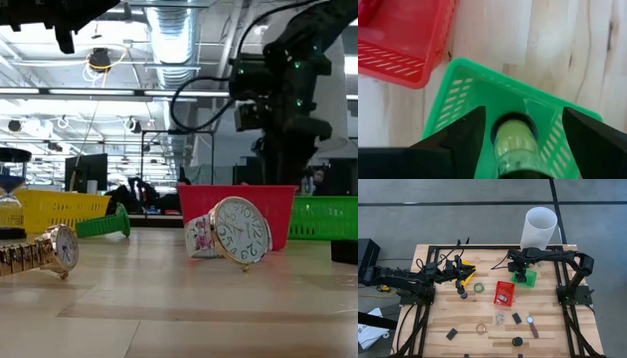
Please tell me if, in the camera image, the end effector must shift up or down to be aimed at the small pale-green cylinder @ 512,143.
down
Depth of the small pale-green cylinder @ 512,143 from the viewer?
roughly 12.3cm
